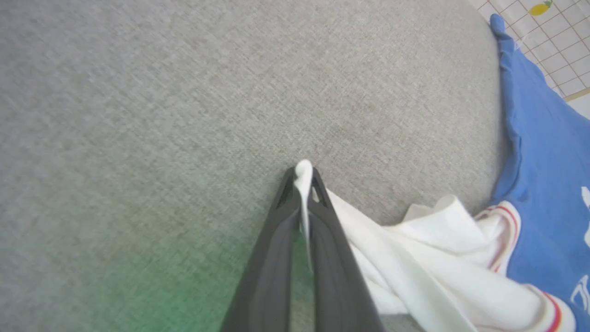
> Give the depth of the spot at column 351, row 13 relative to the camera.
0.140m
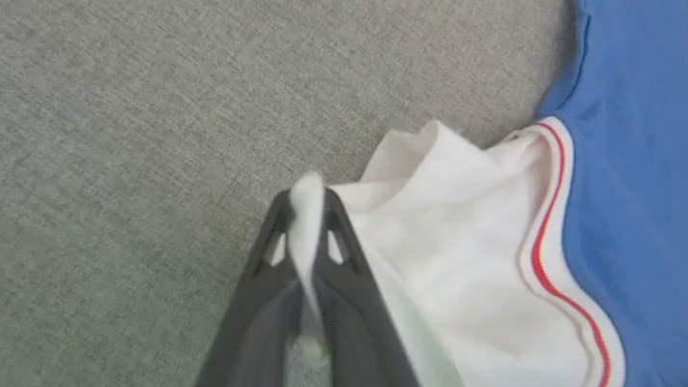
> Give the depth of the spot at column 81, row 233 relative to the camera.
0.109m
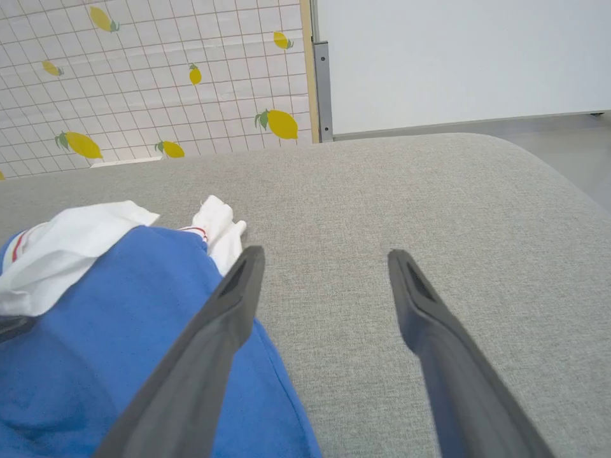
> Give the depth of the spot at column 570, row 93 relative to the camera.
1.055m
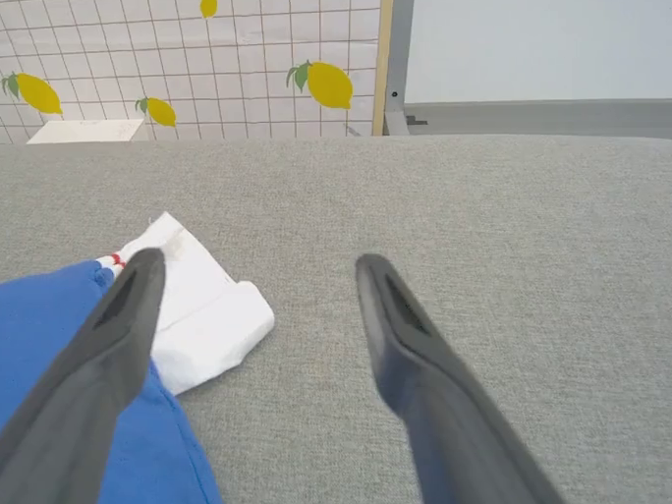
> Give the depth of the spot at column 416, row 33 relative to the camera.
1.008m
